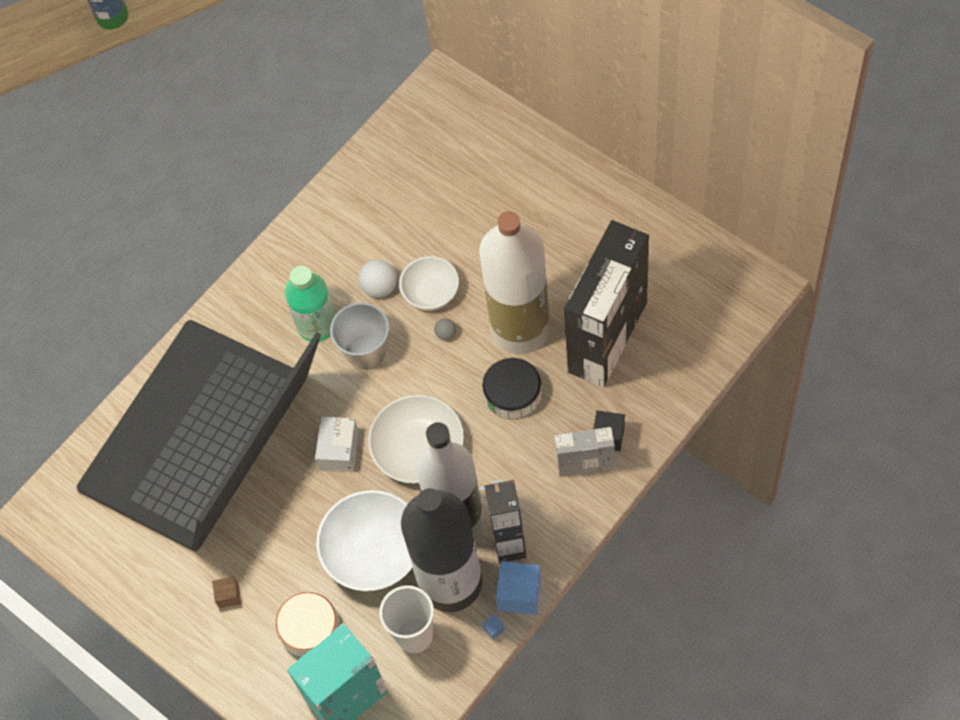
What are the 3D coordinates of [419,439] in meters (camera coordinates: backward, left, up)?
(-2.548, 0.087, -0.114)

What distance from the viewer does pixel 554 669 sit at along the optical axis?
3309 millimetres

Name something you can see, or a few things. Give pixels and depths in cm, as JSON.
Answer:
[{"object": "bottle", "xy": [515, 285], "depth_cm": 241.0}, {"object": "laptop", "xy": [193, 433], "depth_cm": 256.8}]

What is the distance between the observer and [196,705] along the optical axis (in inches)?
130.98

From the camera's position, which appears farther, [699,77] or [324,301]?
[324,301]

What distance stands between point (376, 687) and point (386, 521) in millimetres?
253

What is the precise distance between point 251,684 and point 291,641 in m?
0.08

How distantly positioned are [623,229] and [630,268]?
62 mm

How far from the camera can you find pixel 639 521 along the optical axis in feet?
11.24

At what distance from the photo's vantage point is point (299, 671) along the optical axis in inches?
88.61

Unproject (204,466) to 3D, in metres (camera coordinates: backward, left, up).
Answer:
(-2.544, 0.394, -0.152)

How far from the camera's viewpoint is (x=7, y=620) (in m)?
2.50

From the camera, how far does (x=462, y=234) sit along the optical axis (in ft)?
8.85

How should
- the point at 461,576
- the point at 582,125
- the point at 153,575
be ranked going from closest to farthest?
the point at 461,576, the point at 153,575, the point at 582,125

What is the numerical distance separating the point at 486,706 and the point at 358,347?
957 mm

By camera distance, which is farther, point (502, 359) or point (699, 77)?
point (502, 359)

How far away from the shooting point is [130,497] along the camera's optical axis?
2532 millimetres

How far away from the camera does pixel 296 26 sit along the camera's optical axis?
13.118 ft
